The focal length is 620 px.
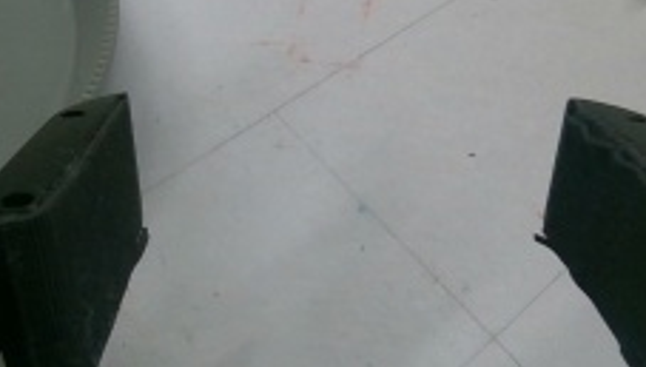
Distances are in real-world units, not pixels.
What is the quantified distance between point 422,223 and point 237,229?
5.3cm

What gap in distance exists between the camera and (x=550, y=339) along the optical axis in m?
0.16

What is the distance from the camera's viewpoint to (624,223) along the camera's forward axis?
3.53 inches

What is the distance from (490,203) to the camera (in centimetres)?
18.3

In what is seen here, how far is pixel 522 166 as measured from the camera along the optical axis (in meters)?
0.19

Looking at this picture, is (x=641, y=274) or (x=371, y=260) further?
(x=371, y=260)

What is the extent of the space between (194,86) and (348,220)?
6.7 centimetres

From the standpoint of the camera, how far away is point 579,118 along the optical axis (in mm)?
101

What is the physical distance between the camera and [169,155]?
18.4cm

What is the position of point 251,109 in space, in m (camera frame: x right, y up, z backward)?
(-0.022, 0.023, -0.194)

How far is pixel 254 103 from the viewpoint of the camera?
19.5 cm

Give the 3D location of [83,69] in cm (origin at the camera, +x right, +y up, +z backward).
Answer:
(-7.3, 3.5, -18.7)

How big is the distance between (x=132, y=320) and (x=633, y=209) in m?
0.12

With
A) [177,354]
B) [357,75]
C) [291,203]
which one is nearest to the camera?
[177,354]

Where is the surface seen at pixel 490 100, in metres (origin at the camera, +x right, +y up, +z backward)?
(0.054, 0.027, -0.202)

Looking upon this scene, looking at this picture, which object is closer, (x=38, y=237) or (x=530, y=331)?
(x=38, y=237)

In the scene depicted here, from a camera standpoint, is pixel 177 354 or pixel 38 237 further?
pixel 177 354

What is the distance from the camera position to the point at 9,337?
0.08 metres

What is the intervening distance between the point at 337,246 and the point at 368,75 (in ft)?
0.21

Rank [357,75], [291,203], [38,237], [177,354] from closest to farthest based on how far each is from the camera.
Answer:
[38,237], [177,354], [291,203], [357,75]

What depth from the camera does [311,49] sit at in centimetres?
20.8

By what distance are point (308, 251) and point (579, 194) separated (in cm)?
8.5
